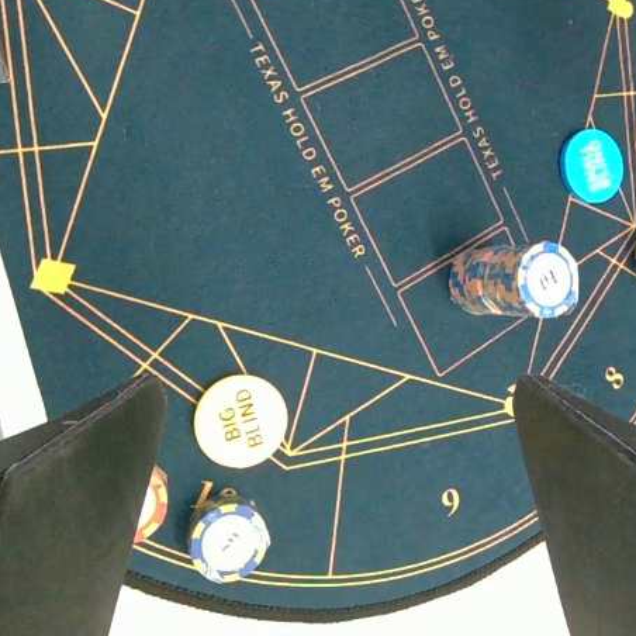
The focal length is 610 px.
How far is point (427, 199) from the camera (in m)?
0.37
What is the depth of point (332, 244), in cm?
35.2
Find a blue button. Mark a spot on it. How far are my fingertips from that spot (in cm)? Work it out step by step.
Where the fingertips would meet: at (341, 381), depth ≈ 14.9 cm
Blue button: at (594, 163), depth ≈ 41.0 cm
Ahead = object depth - fingertip depth = 41.0 - 14.9 = 26.1 cm
Right of the fingertips ≈ 16.8 cm
Down from the fingertips ≈ -11.4 cm
Total distance = √(ahead² + right² + down²) = √(26.1² + 16.8² + (-11.4)²) = 33.1 cm
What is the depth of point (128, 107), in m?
0.31
